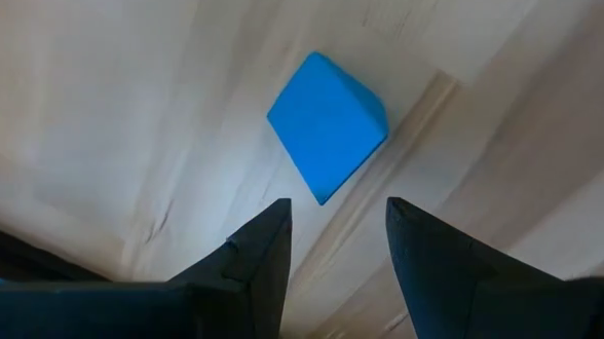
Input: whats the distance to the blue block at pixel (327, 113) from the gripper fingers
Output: 34 millimetres.
